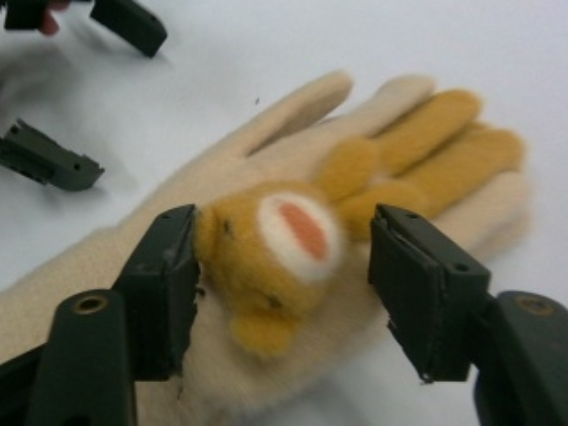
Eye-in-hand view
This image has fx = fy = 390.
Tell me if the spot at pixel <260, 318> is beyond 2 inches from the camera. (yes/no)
yes
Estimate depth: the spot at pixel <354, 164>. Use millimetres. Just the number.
125
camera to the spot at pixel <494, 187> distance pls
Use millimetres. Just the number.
144
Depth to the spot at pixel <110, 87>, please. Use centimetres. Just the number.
21.4
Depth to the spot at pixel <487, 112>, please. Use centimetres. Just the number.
19.6
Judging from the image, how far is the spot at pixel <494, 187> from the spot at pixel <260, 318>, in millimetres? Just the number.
101
